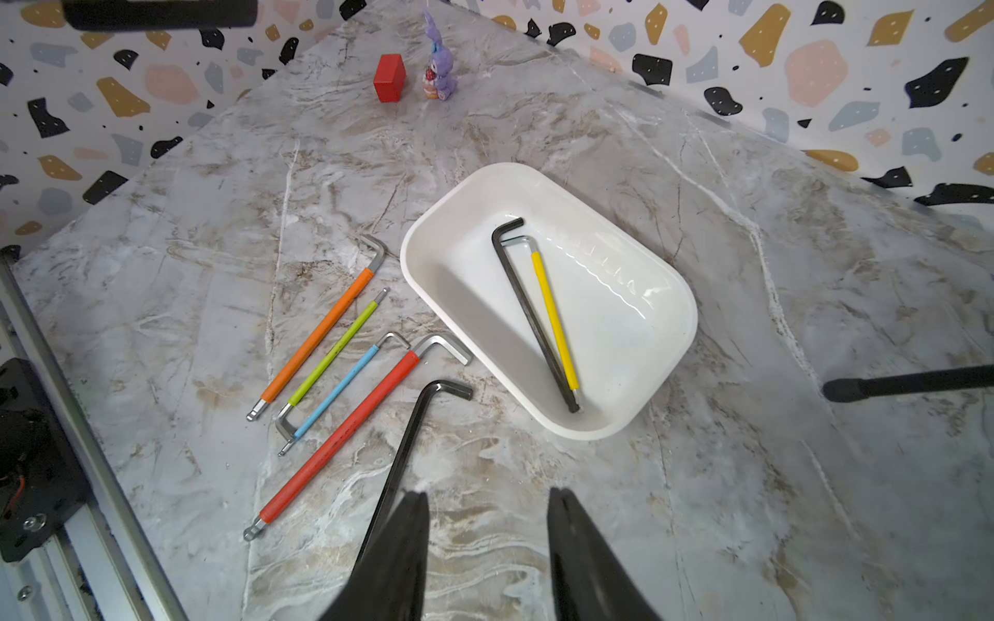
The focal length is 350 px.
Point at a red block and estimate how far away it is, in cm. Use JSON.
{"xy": [389, 77], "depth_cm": 48.3}
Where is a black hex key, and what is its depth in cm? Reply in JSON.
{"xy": [531, 312], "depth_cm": 34.7}
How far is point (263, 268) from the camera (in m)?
0.41
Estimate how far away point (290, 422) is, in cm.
33.7
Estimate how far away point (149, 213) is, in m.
0.47
